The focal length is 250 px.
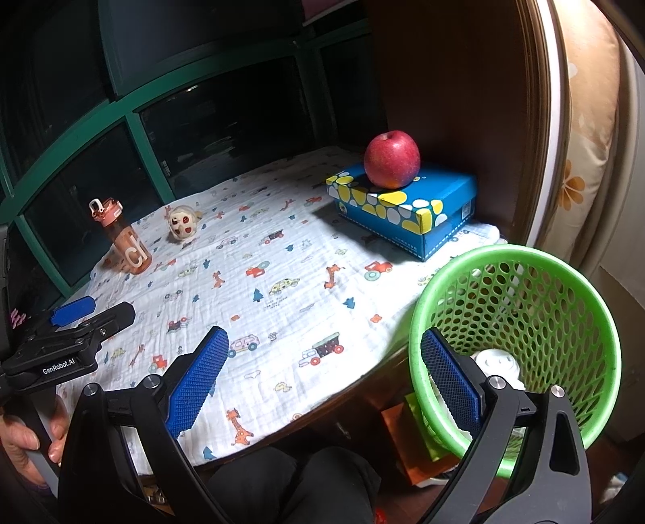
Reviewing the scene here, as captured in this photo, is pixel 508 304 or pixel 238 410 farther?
pixel 508 304

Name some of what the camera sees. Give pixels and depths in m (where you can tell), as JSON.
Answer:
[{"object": "green perforated plastic basket", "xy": [564, 306]}, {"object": "brown wooden panel", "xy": [463, 81], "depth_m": 0.257}]

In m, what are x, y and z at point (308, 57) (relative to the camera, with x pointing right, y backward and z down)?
(-0.058, -0.673, -0.733)

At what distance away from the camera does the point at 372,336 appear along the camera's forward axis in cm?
27.7

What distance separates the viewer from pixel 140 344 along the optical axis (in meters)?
0.349

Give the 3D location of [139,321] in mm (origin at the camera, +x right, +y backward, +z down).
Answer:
(-381, -397, 126)

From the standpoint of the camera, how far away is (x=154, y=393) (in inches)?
2.39

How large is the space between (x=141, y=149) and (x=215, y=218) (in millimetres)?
364

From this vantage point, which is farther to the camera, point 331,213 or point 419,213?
point 331,213

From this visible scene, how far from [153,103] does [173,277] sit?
571 mm

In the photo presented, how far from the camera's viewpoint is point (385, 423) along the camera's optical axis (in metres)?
0.420

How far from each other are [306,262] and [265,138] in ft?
1.976

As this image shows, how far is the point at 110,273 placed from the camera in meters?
0.584

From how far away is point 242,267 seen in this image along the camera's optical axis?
0.452 metres

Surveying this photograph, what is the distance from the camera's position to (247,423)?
0.223 meters

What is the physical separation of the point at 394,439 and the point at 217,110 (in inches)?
40.16

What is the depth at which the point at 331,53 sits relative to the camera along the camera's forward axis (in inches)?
24.59
